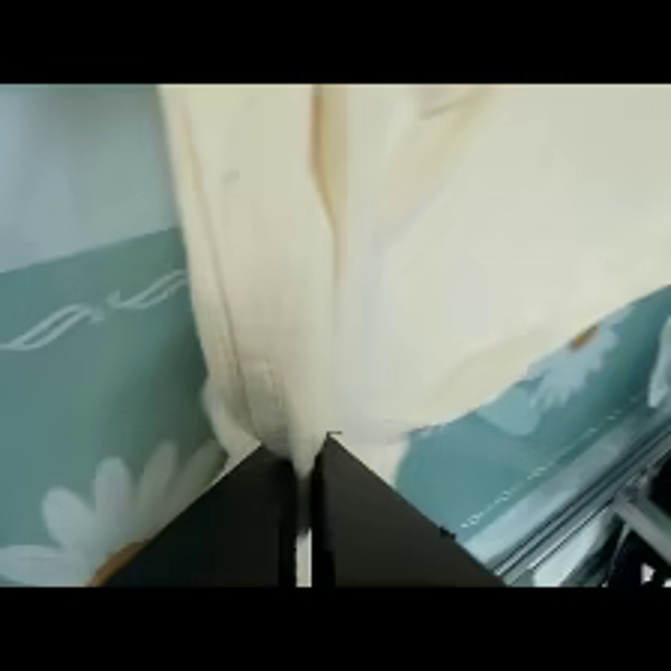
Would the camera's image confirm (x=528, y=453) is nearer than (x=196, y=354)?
No

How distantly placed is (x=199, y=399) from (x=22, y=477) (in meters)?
0.064

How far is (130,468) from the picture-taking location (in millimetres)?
248

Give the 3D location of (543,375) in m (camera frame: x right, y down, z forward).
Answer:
(0.144, 0.018, 0.449)

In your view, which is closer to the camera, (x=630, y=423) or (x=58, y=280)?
(x=58, y=280)

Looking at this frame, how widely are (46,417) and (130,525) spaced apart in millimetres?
62

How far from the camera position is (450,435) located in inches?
15.65

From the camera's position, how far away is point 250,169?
223mm

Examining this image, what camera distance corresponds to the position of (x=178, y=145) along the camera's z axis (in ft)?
0.669

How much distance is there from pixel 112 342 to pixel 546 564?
474 millimetres

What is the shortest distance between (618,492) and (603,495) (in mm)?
21

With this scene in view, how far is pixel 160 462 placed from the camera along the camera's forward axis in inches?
10.09

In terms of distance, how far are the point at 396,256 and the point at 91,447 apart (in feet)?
0.460

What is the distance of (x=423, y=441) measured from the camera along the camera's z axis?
38.0 centimetres

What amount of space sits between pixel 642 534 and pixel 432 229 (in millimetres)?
414

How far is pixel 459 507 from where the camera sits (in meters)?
0.444

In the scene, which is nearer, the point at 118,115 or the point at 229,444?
the point at 118,115

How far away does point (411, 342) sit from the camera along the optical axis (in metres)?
0.322

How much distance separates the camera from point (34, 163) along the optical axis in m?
0.178

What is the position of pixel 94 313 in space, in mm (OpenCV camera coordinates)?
(-64, -10, 211)

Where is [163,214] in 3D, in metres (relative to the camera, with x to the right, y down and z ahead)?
(-0.044, -0.039, 0.211)

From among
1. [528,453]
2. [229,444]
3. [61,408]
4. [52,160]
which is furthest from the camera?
[528,453]

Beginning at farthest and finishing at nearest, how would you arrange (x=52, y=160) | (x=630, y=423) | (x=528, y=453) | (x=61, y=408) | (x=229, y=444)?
1. (x=630, y=423)
2. (x=528, y=453)
3. (x=229, y=444)
4. (x=61, y=408)
5. (x=52, y=160)
